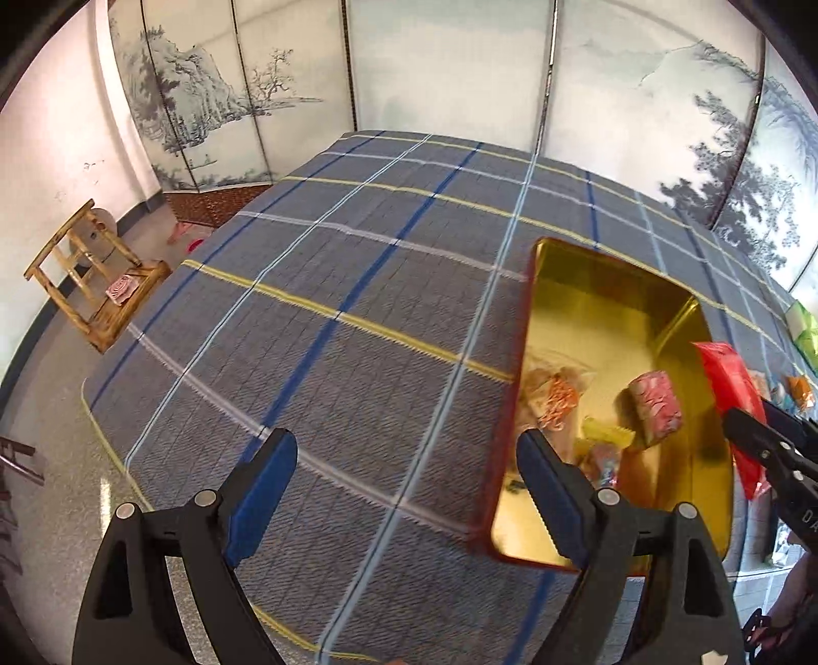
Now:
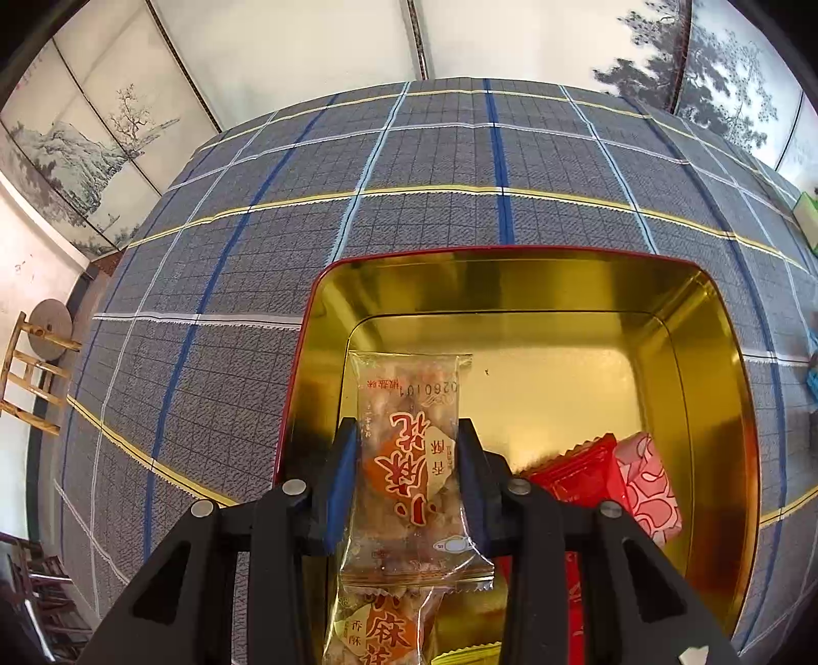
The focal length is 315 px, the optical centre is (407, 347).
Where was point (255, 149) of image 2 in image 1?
[420, 156]
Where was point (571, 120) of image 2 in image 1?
[637, 217]
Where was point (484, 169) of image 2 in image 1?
[586, 230]
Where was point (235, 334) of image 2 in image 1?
[437, 259]
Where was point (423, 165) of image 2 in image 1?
[551, 215]
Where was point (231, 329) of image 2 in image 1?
[432, 256]
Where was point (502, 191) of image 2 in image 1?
[596, 244]
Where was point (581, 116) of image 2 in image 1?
[644, 216]
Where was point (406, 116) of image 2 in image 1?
[537, 180]
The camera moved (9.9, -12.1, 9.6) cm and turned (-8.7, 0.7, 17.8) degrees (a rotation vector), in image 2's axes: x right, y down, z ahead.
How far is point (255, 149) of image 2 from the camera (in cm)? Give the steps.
Same point in image 1: (420, 156)
Lens distortion: too large to triangulate
Depth by eye: about 30.0 cm
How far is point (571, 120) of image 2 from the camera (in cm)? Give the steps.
Same point in image 1: (637, 217)
Lens distortion: too large to triangulate
Depth by eye: about 22.7 cm
